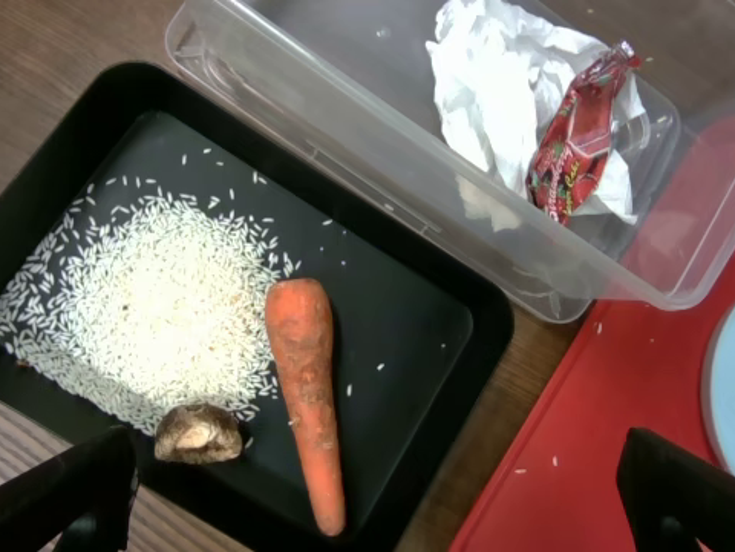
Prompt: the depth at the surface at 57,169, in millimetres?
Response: 277 mm

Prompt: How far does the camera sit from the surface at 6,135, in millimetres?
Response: 301 mm

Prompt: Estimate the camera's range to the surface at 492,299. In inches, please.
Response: 11 in

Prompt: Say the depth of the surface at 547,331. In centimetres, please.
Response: 33 cm

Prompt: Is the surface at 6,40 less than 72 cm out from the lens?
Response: yes

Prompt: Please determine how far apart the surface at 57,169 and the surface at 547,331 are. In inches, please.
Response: 12 in

